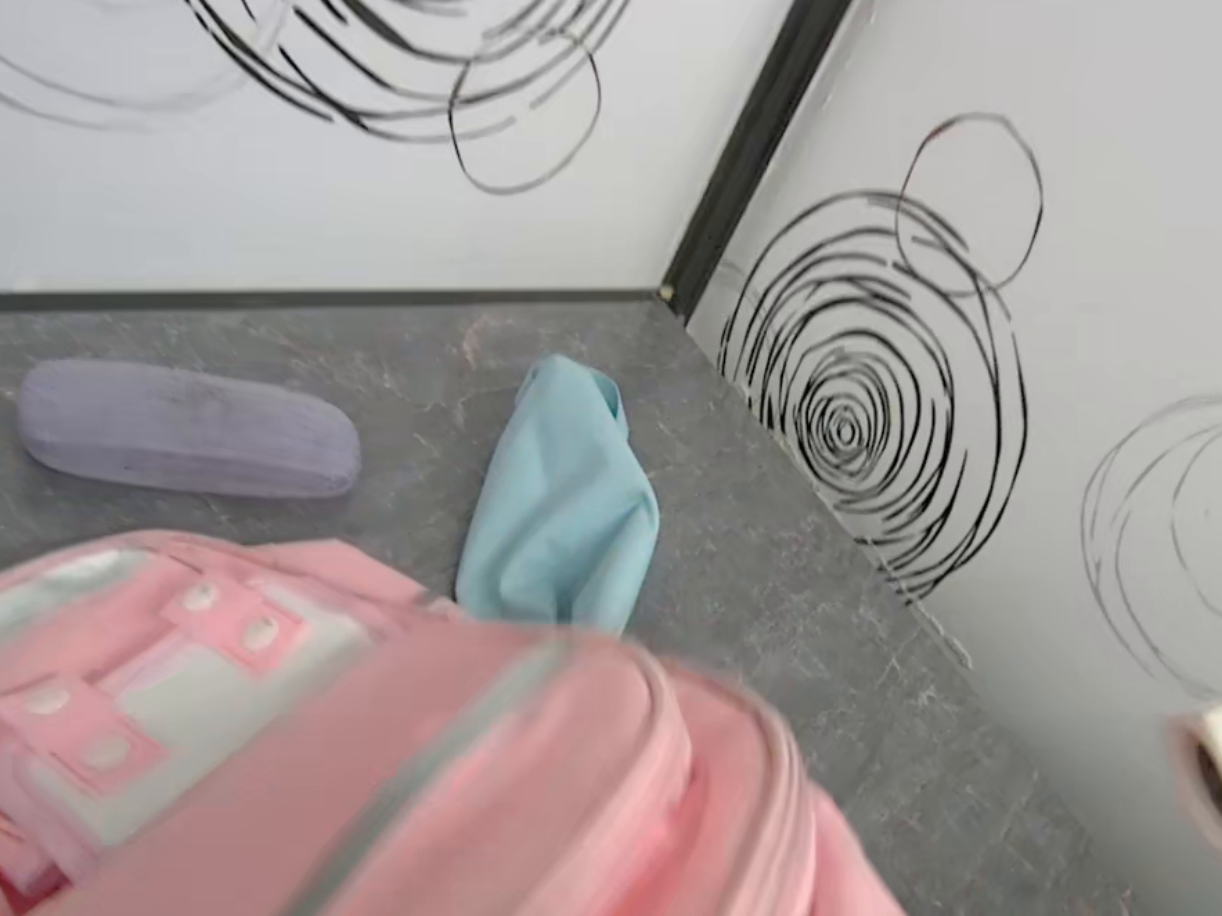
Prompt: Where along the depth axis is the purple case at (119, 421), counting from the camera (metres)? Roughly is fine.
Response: 0.45 m

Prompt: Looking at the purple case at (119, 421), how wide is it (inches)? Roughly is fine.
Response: 2 in

